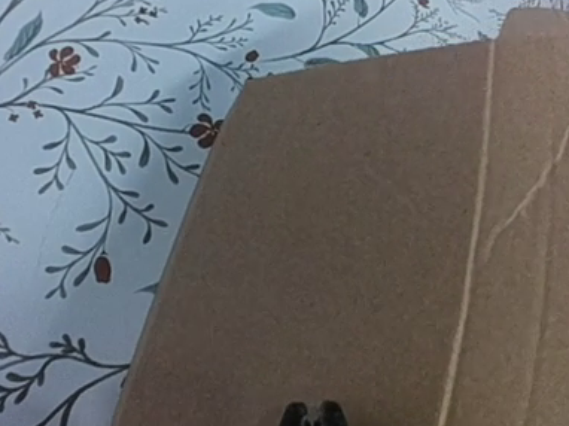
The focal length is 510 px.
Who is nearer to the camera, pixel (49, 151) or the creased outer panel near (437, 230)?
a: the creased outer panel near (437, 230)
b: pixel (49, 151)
a
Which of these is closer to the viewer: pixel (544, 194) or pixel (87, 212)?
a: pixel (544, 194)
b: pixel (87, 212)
a
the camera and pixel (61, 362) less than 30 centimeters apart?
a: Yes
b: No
a
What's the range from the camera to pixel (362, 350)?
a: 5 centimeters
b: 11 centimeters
b
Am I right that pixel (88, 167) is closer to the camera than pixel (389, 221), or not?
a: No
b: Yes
a
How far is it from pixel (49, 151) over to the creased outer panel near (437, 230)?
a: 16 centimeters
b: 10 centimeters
a
